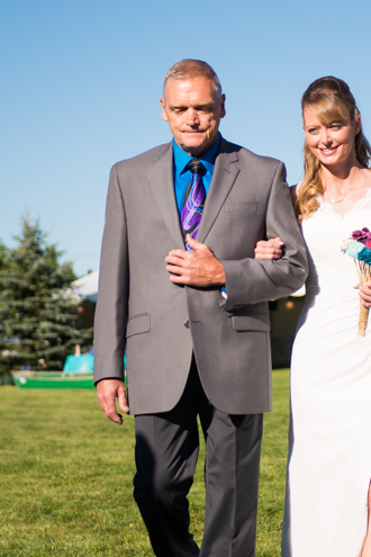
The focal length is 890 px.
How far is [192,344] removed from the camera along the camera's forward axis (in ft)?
12.1

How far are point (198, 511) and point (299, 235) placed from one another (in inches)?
147

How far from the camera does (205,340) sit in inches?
145

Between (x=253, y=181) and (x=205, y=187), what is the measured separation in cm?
21

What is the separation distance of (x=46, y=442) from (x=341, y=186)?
7920 millimetres

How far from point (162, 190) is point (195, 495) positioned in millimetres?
4479

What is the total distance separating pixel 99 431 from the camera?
40.2 ft

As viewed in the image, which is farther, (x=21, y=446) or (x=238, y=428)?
(x=21, y=446)

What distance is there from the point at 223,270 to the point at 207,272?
0.06 metres

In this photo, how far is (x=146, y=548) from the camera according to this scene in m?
5.79

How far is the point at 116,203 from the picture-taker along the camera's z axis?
391 centimetres

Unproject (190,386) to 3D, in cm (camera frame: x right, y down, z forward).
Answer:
(2, 45, 375)

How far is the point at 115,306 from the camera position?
384cm

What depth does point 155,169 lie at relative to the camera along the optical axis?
3886mm

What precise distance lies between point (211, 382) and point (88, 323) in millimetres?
27924

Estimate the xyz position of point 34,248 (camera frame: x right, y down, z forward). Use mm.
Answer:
(-4644, -942, 27848)

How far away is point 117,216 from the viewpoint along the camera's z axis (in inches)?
154

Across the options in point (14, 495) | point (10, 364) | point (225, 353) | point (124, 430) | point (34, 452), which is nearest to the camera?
point (225, 353)

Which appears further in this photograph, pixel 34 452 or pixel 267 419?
pixel 267 419

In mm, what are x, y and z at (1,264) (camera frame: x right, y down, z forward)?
(-6600, -494, 32654)

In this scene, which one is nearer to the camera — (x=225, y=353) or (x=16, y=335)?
(x=225, y=353)

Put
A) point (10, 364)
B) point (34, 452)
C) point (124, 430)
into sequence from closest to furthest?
point (34, 452), point (124, 430), point (10, 364)

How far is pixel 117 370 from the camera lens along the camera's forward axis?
3.84 meters
